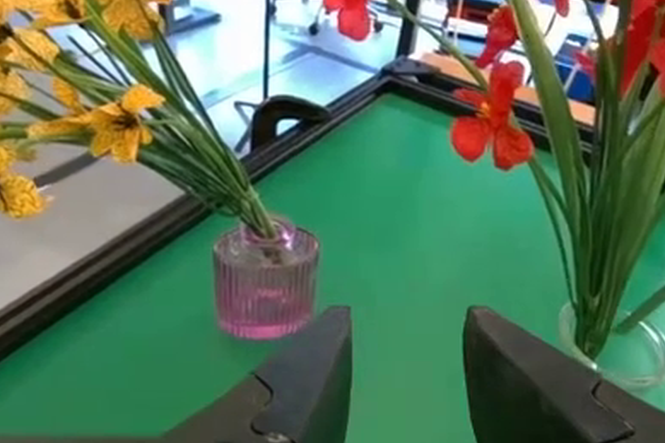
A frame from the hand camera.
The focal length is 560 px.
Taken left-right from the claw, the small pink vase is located 0.065 m to the left.
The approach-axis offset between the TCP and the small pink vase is 0.209 m.
